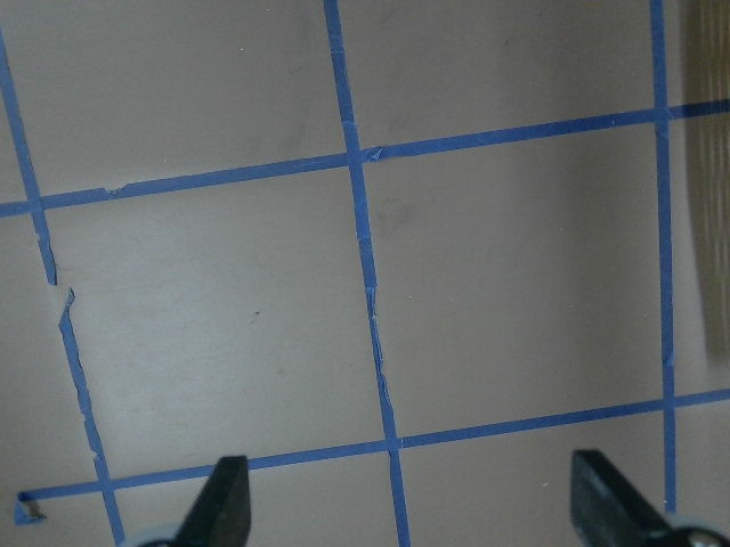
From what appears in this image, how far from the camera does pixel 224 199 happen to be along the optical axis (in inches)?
16.03

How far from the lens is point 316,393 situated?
0.44 m

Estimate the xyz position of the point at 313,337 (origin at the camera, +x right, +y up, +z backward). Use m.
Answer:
(-0.044, -0.052, -0.430)

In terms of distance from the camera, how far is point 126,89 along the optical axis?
1.277 ft

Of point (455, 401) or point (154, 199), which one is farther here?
point (455, 401)

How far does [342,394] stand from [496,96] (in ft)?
0.87

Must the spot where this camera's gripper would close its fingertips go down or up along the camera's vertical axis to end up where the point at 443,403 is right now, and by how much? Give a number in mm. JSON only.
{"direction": "down", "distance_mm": 52}

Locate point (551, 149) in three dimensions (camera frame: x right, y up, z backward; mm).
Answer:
(142, 95, -408)

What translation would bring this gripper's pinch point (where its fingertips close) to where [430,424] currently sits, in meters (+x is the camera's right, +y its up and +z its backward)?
(0.042, -0.070, -0.288)

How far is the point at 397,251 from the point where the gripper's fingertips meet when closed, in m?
0.27

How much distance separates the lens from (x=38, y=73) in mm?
385

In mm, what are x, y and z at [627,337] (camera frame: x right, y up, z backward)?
(216, -53, -440)

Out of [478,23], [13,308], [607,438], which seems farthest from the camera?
[607,438]

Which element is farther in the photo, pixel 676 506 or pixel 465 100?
pixel 676 506

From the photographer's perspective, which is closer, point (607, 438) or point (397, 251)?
point (397, 251)

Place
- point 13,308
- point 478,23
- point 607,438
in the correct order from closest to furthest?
1. point 478,23
2. point 13,308
3. point 607,438

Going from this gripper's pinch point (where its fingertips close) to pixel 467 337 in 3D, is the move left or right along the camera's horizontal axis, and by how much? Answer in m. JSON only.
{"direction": "right", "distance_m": 0.070}

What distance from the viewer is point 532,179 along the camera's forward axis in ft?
1.35

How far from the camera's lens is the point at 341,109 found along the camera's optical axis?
1.304 ft

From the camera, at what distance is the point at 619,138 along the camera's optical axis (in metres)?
0.41

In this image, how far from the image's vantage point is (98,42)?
0.38 metres

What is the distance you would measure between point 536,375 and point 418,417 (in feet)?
0.34

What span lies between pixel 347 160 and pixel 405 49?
91 millimetres

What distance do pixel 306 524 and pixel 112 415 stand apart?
189 millimetres

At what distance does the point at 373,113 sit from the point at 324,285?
0.14m

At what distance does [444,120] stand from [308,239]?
0.14 meters

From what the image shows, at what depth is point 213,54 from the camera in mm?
387
